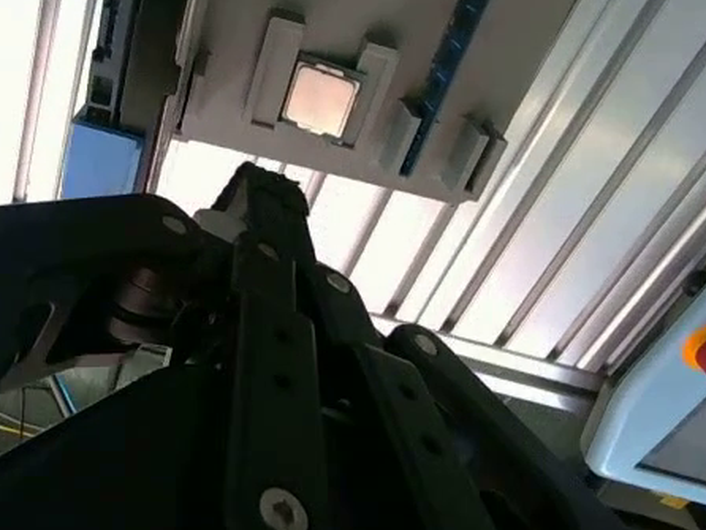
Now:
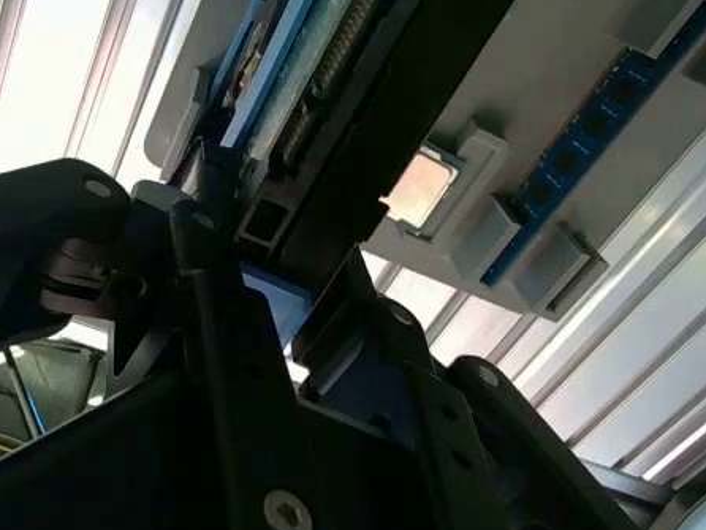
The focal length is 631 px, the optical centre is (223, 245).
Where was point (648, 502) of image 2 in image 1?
[583, 389]
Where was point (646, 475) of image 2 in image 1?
[580, 363]
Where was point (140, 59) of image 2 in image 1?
[75, 27]
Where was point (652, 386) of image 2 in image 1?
[568, 274]
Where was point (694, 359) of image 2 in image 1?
[599, 245]
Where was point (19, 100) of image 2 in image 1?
out of view
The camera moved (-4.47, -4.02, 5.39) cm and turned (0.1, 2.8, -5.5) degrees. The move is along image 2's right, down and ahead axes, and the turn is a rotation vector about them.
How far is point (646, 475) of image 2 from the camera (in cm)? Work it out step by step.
Match in image 1: (580, 363)
Lens distortion: too large to triangulate
Depth: about 38.0 cm
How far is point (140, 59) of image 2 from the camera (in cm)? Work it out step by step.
Match in image 1: (75, 27)
Lens distortion: small
Corrected for the turn = (75, 27) rotated by (-0.1, -2.8, 5.5) degrees = (64, 11)
Disparity in x = 64 - 140 = -76 px
Pixels from centre = 64 - 223 = -159 px
Depth = (focal length * move right - pixels from centre * move ahead) / disparity = (631 * (-4.47) - (-159) * 5.39) / (-76) = (-2820.57 - (-857.01)) / (-76) = -1963.56 / (-76) = 25.8 cm
